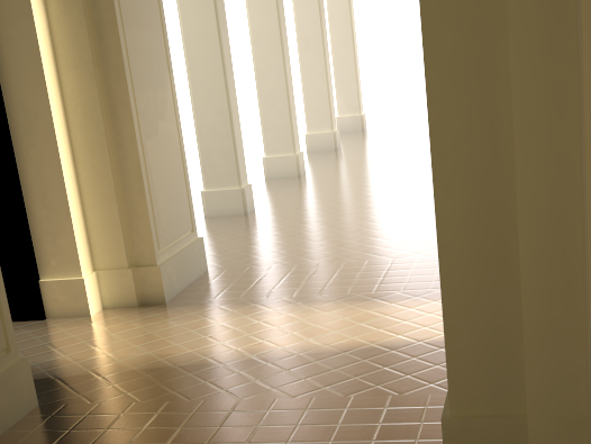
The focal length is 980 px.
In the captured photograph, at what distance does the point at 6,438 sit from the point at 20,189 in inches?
151

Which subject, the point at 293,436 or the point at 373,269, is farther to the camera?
the point at 373,269

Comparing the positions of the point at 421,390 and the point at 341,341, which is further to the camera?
the point at 341,341

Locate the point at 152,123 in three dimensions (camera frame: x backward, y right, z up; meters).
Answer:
(-11.16, -1.58, 1.07)

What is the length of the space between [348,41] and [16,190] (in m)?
17.2

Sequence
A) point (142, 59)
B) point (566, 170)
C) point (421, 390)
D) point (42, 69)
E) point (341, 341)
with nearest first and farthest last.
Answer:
point (566, 170), point (421, 390), point (341, 341), point (42, 69), point (142, 59)

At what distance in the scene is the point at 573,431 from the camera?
4.59 m

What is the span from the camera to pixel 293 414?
7.22 m

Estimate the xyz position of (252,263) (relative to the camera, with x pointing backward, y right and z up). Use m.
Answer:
(-12.45, -0.54, -0.53)

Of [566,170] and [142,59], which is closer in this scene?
[566,170]

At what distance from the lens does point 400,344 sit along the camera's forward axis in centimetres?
856

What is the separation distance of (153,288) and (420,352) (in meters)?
3.78

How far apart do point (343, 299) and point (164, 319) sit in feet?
6.16

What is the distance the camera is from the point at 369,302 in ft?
32.8

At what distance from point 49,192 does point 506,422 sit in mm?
6438

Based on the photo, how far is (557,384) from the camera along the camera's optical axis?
4565 mm

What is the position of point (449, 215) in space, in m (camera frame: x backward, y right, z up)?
(-5.53, 0.87, 0.04)

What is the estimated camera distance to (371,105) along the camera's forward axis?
116 feet

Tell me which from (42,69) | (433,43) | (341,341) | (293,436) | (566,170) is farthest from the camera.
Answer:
(42,69)

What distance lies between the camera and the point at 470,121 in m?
5.41

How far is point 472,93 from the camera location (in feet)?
17.6

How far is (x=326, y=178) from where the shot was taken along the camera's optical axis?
62.6 feet

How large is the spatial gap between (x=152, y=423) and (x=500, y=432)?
289cm
